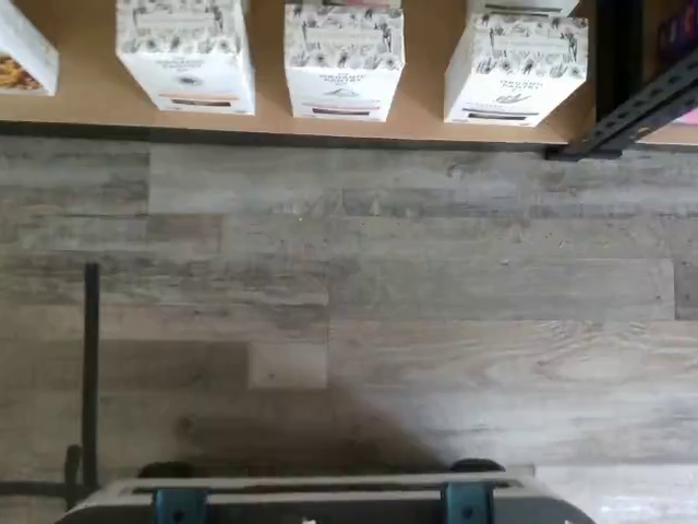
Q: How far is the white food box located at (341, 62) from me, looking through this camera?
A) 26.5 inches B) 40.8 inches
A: A) 26.5 inches
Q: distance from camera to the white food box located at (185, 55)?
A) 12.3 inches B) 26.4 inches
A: B) 26.4 inches
